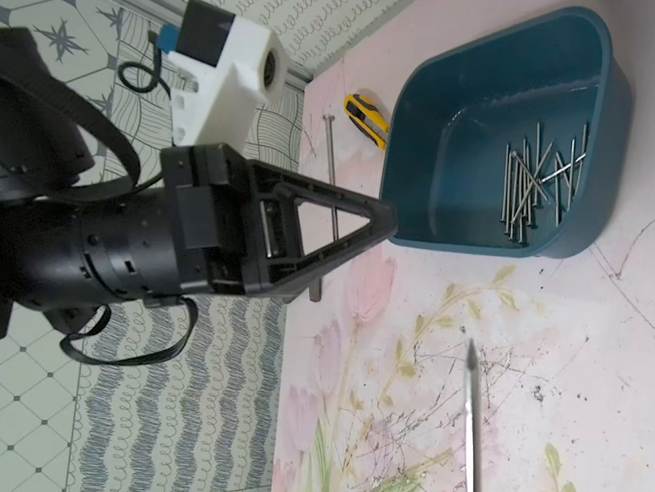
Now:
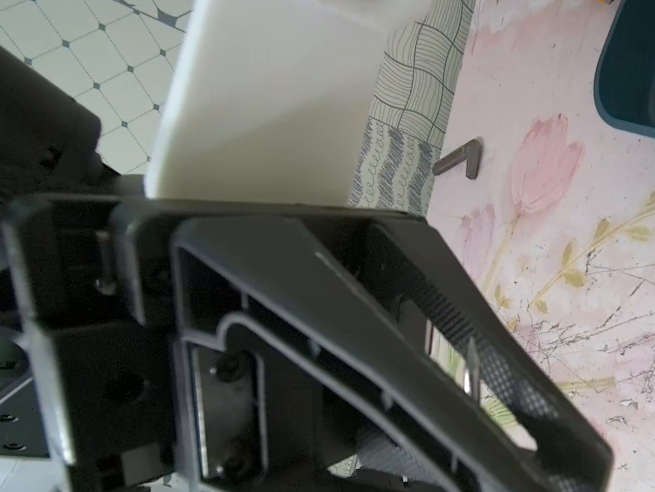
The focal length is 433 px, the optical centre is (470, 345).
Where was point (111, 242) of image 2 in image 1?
moved
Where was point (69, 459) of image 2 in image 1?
moved
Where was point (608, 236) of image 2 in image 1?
[425, 328]
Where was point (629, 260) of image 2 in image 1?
[443, 344]
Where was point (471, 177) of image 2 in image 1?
[316, 300]
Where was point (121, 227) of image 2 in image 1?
moved
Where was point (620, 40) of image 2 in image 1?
[391, 180]
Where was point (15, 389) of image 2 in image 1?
out of view
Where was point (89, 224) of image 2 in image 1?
moved
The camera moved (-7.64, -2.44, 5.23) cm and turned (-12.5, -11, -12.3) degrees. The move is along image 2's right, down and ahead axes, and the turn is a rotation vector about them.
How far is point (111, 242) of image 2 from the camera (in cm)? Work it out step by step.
Match in image 1: it moved, so can't triangulate
Depth: about 8.6 cm
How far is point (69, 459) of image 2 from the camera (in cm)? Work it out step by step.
Match in image 1: it moved, so can't triangulate
Depth: about 9.1 cm
